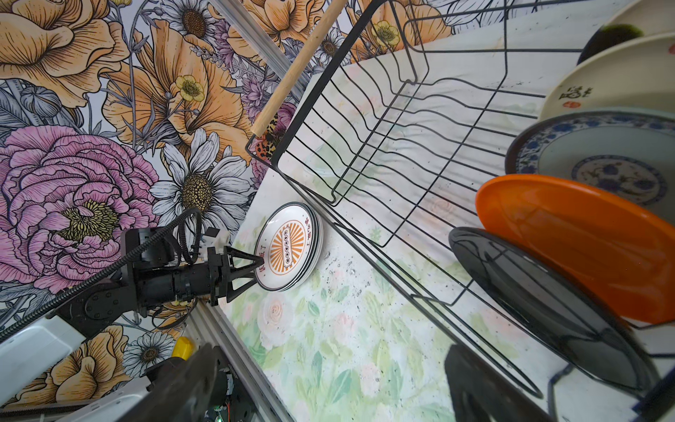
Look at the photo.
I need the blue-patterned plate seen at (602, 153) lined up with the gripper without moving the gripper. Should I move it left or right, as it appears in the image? Left
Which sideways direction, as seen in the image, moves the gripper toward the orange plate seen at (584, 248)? Right
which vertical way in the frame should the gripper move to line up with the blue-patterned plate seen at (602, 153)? Up
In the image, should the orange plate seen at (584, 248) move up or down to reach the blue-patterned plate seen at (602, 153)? Up
